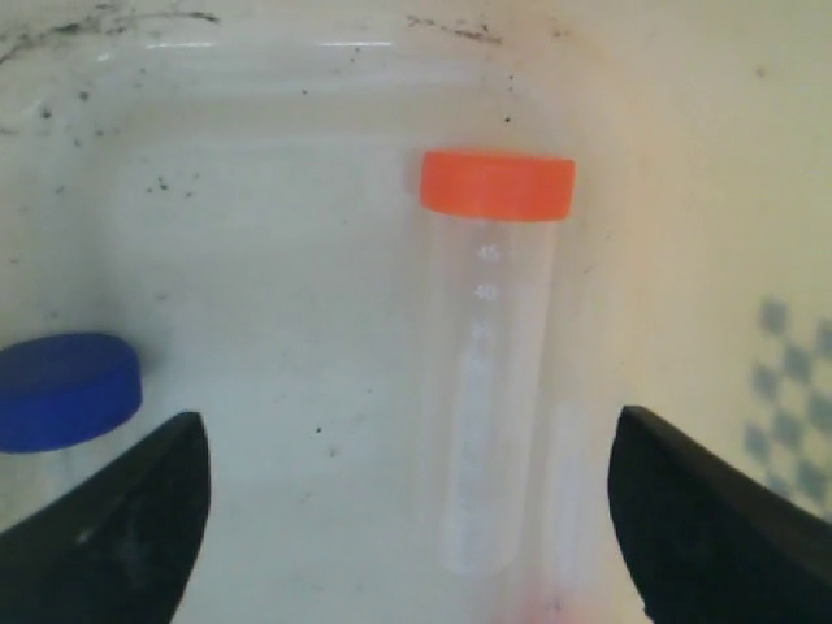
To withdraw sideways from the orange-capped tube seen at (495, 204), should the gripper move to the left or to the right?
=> left
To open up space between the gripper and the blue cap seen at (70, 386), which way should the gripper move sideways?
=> right
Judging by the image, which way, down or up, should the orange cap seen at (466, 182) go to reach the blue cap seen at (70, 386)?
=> down
